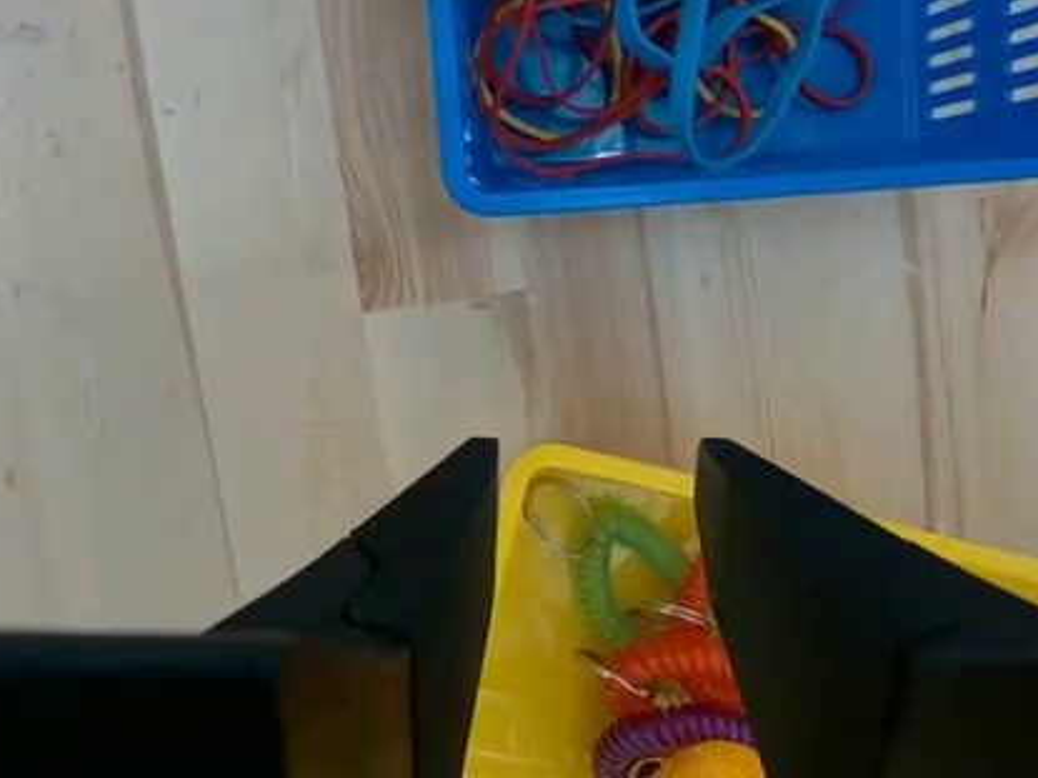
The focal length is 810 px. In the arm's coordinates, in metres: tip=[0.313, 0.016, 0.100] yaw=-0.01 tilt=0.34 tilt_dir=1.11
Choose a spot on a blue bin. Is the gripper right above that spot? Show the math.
Blue bin: pixel (771, 173)
Spot straight below the gripper: (497, 380)
Gap right in the image ≈ 0.051 m
Gap up in the image ≈ 0.050 m
Image right, in the arm's axes = (cos(yaw), sin(yaw)) = (cos(-0.01), sin(-0.01)) = (1.000, -0.010)
Image up, in the arm's axes = (-sin(yaw), cos(yaw)) = (0.010, 1.000)
Move = gap right × image right + gap up × image up = 0.051 × (1.000, -0.010) + 0.050 × (0.010, 1.000) = (0.051, 0.049) m
Goal = tip + move = (0.313, 0.016) + (0.051, 0.049) = (0.364, 0.065) m
Length of the move = √(0.051² + 0.049²) = 0.071 m
Lined up (within 0.02 m)? 0.071 ≥ 0.02, so no
